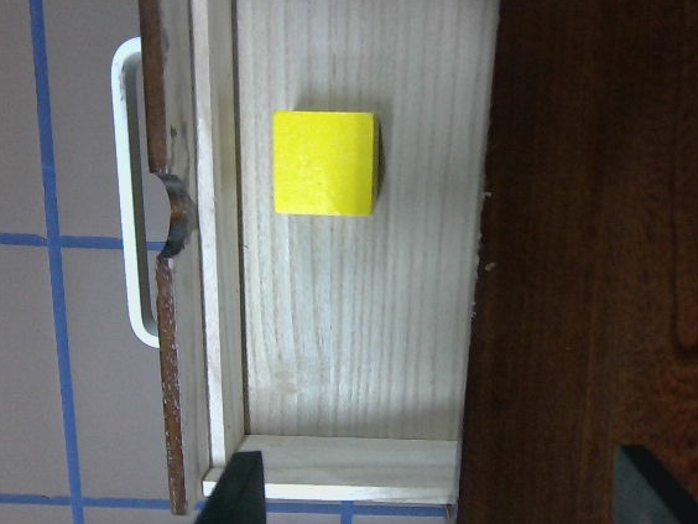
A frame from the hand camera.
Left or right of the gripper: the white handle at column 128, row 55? left
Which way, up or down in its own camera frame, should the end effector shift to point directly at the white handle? up
